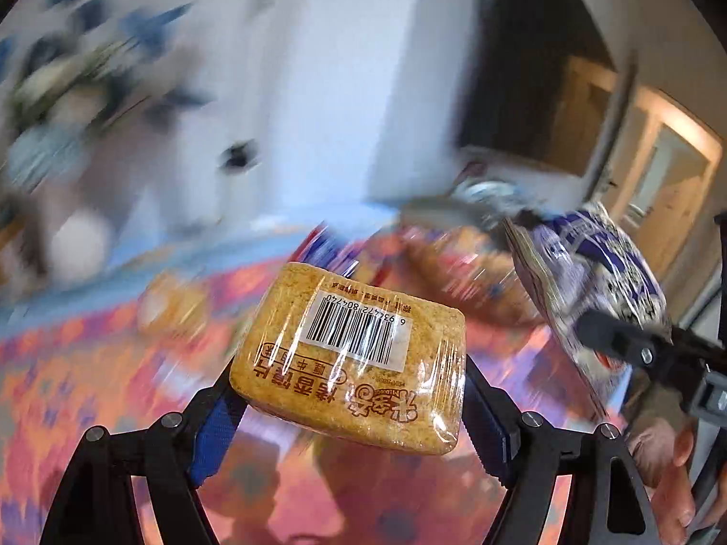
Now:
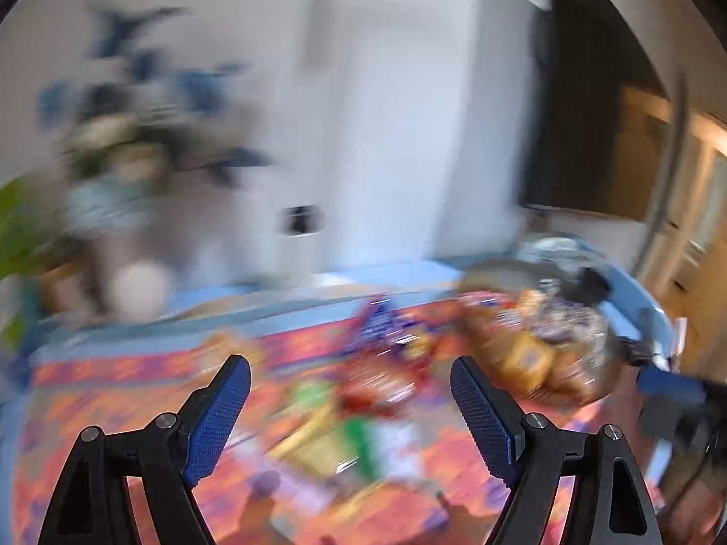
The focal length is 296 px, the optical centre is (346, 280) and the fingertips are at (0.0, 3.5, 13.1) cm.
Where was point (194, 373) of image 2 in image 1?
[139, 324]
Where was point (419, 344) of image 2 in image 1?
[365, 271]
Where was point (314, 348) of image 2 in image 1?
[258, 287]
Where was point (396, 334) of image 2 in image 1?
[341, 266]
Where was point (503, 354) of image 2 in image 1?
[450, 282]
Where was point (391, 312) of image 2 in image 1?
[332, 244]
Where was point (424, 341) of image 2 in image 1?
[369, 267]
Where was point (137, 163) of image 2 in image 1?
[78, 108]
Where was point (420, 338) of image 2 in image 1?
[365, 265]
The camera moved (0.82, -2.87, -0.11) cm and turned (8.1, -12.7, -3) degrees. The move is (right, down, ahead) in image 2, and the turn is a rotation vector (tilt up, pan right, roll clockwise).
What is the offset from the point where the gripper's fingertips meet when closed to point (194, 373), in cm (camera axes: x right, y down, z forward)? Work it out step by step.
Same point in image 1: (139, 324)
Lens distortion: too large to triangulate
Depth by eye ~ 29.6 cm
Right of the camera ~ -17.5 cm
Down from the camera ~ 10.7 cm
From the fingertips = (right, down, depth) - fingertips = (-17.5, 10.7, 29.6) - (0.0, 3.5, 13.1) = (-17.5, 7.2, 16.5) cm
Is that point where the fingertips would close? no
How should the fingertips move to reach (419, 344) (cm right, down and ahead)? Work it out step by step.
Same point in image 1: (365, 271)
Lens distortion: too large to triangulate
Depth by eye ~ 32.1 cm
Right of the camera ~ 8.3 cm
Down from the camera ~ 7.2 cm
From the fingertips = (right, down, depth) - fingertips = (8.3, 7.2, 32.1) - (0.0, 3.5, 13.1) = (8.3, 3.7, 19.0) cm
Is that point where the fingertips would close? no
